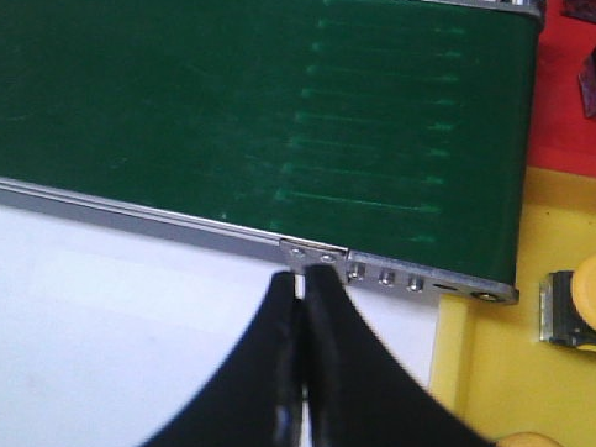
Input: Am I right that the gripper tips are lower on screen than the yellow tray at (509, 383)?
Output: No.
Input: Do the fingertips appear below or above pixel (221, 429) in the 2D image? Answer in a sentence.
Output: The fingertips appear above pixel (221, 429) in the 2D image.
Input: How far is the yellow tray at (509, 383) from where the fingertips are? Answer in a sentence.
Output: The distance from the fingertips to the yellow tray is 246 millimeters.
